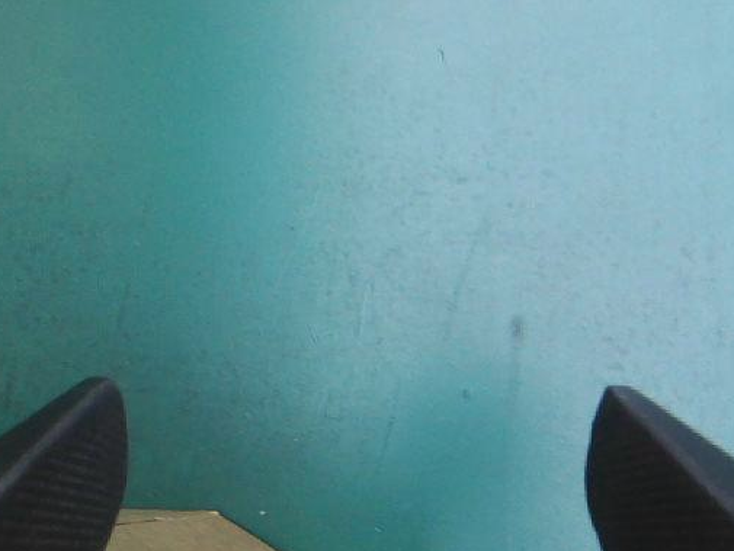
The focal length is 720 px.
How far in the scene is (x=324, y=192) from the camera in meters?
0.354

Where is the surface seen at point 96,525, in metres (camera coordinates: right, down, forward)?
(-0.041, 0.038, 0.111)

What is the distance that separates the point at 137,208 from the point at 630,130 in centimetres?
24.6

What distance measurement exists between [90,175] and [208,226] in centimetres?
7.2

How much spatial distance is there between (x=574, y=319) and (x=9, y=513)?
280 mm

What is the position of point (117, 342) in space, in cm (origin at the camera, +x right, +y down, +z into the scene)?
(-12.4, 3.3, 35.5)

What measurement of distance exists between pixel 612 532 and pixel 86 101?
13.86 inches

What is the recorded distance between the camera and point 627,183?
0.337 meters

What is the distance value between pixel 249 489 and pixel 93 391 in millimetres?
240

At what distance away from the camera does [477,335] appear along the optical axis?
0.334m

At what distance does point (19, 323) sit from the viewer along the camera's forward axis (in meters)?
0.363

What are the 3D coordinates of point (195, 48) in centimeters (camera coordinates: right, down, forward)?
(-9.2, -12.1, 37.8)

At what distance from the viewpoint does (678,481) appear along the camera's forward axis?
9.6 cm

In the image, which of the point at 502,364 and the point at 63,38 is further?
the point at 63,38

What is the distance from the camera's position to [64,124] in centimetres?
38.0

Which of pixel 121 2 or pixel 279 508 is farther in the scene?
pixel 121 2

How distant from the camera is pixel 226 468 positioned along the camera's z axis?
0.338 metres

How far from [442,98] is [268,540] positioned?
225 millimetres

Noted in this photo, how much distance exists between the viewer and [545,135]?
34.5 cm

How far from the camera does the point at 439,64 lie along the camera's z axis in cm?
35.8
